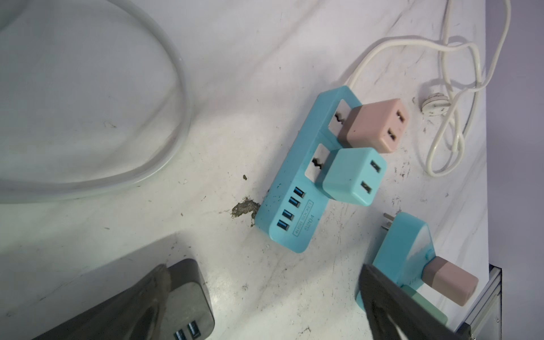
To switch this shot from landscape to portrait, suppose you rotate it a quarter turn to the right, clockwise. Would the black power strip @ x=190, y=297 then sit above or below the blue adapter @ x=406, y=250?
=> Above
If a sideways scanning beam hits the black power strip @ x=190, y=297 after the blue adapter @ x=406, y=250, is it travelling toward the left or right?
=> Left
Suppose a depth sensor read the black power strip @ x=190, y=297 as exactly as far away as the blue adapter @ x=406, y=250, and the reading for the blue adapter @ x=406, y=250 was accurate. Was the reading for the black power strip @ x=190, y=297 too high or too low?
=> Too high
